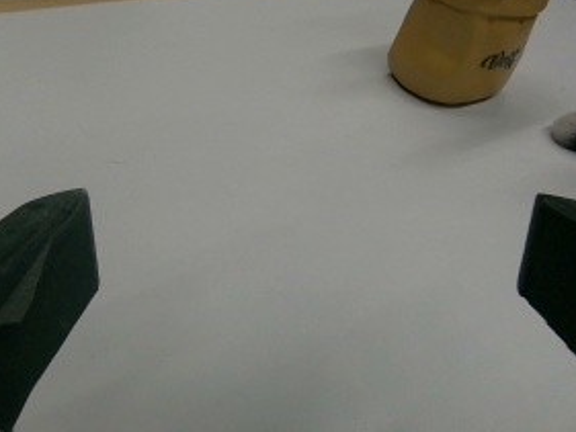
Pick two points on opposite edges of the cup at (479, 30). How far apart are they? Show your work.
True span: about 7.6 cm
Endpoints: (412, 0), (524, 50)
Span in pixels = sqrt((524 - 412)^2 + (50 - 0)^2) = 123 px
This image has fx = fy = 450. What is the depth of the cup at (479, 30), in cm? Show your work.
Distance from the camera = focal length * true span / span in pixels = 450 * 7.6 / 123 = 27.8 cm
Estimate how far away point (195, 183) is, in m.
0.21
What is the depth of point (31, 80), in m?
0.27
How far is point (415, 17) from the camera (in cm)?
27.6
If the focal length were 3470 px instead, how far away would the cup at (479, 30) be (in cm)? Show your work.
Distance from the camera = focal length * true span / span in pixels = 3470 * 7.6 / 123 = 214.4 cm
